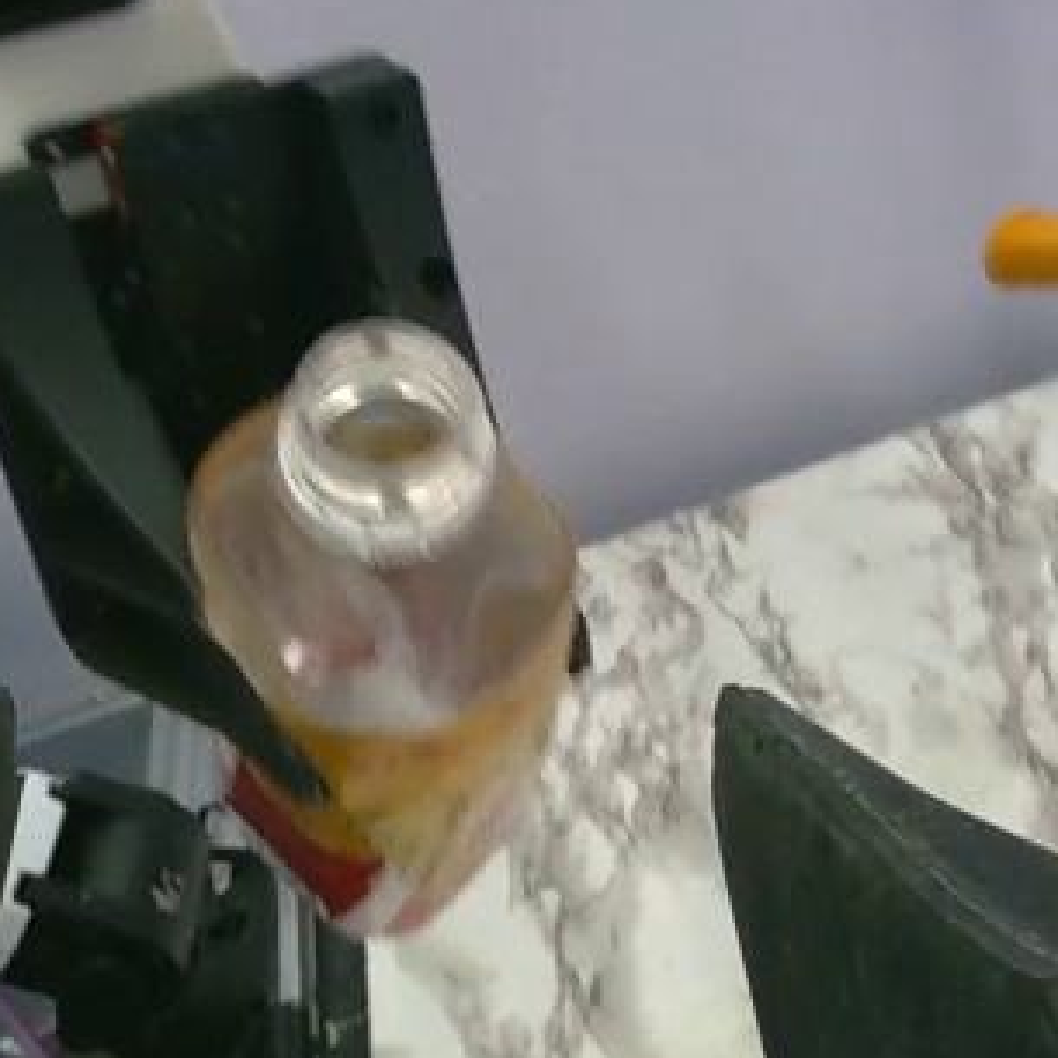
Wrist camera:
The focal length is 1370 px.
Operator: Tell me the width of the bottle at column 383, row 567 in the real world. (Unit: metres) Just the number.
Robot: 0.055
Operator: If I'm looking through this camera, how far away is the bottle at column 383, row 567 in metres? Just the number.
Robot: 0.199
